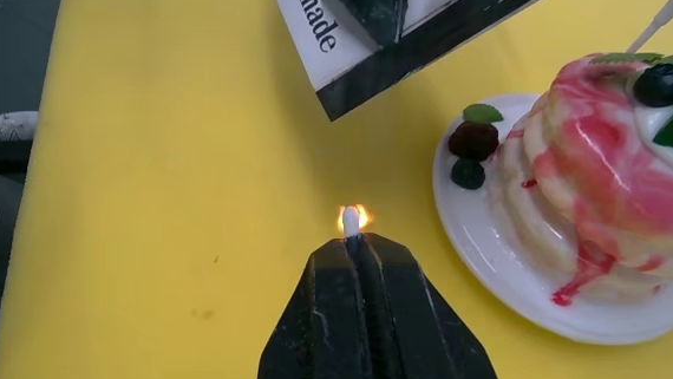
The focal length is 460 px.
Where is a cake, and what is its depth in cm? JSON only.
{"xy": [592, 189], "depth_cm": 15.0}
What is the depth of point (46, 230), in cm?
17.6
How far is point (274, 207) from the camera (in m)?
0.195
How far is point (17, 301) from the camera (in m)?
0.164
